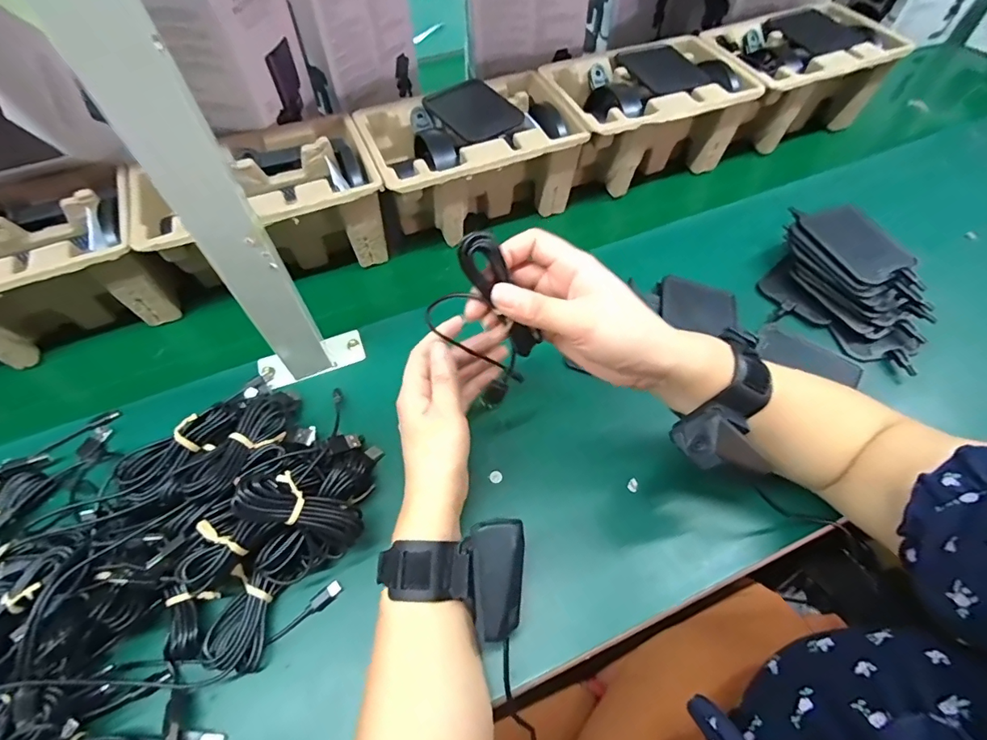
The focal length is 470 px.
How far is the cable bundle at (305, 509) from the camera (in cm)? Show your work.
Opposite edges: (239, 485), (363, 531)
Physical size: about 9.1 cm
Apparent size = sqrt((363 - 239)^2 + (531 - 485)^2) = 132 px
Distance = focal length * physical size / apparent size = 470 * 9.1 / 132 = 32.4 cm
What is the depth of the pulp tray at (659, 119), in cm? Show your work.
Opposite edges: (585, 146), (763, 94)
Physical size: about 23.3 cm
Apparent size = sqrt((763 - 585)^2 + (146 - 94)^2) = 185 px
Distance = focal length * physical size / apparent size = 470 * 23.3 / 185 = 59.2 cm
